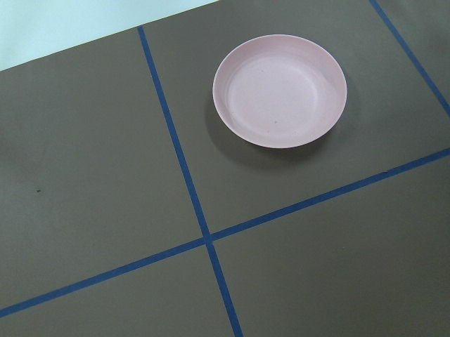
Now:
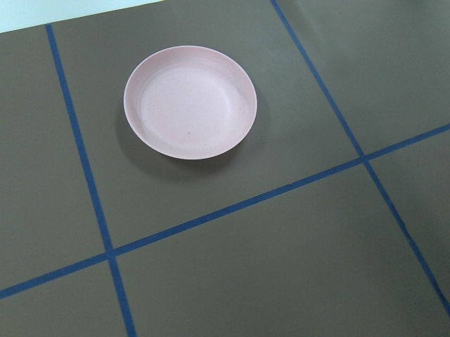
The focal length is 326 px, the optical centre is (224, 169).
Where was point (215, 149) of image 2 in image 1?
[304, 138]
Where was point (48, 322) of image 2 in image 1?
[155, 300]
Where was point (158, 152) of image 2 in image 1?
[247, 142]
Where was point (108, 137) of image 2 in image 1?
[199, 129]
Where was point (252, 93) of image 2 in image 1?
[341, 78]
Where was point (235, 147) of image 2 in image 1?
[324, 135]
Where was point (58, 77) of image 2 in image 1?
[152, 75]
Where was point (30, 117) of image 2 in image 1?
[130, 113]
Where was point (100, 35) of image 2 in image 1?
[187, 32]
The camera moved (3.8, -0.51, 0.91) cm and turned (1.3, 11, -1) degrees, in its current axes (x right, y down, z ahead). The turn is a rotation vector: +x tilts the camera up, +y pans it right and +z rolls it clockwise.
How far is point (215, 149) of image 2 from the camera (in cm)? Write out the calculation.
Same point in image 1: (304, 138)
Lens distortion: small
With the camera's turn undone = (304, 138) rotated by (-1.3, -11, 1) degrees = (240, 147)
Disparity in x = 240 − 215 = 25 px
Pixels from centre = 240 − 224 = 16 px
Depth = (focal length × move right − pixels from centre × move ahead) / disparity = (326 × 3.8 − 16 × 0.91) / 25 = (1238.8 − 14.56) / 25 = 1224.24 / 25 = 49.0 cm
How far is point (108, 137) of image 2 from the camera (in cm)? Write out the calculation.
Same point in image 1: (199, 129)
Lens distortion: small
With the camera's turn undone = (199, 129) rotated by (-1.3, -11, 1) degrees = (135, 134)
Disparity in x = 135 − 108 = 27 px
Pixels from centre = 135 − 224 = -89 px
Depth = (focal length × move right − pixels from centre × move ahead) / disparity = (326 × 3.8 − (-89) × 0.91) / 27 = (1238.8 − (-80.99)) / 27 = 1319.79 / 27 = 48.9 cm
